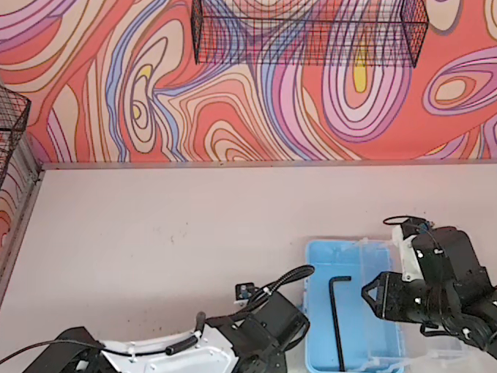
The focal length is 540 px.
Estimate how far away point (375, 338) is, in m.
0.959
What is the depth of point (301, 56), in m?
1.085
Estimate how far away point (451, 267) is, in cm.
62.4
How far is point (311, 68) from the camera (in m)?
1.111
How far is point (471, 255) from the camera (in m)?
0.633
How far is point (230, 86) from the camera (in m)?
1.130
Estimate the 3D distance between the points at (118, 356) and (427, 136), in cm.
95.0
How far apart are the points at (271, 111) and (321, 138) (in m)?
0.140
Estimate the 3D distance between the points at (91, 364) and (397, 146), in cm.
93.7
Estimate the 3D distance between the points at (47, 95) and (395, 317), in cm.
85.2
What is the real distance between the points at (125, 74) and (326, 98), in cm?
42.5
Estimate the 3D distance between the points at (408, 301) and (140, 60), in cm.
71.5
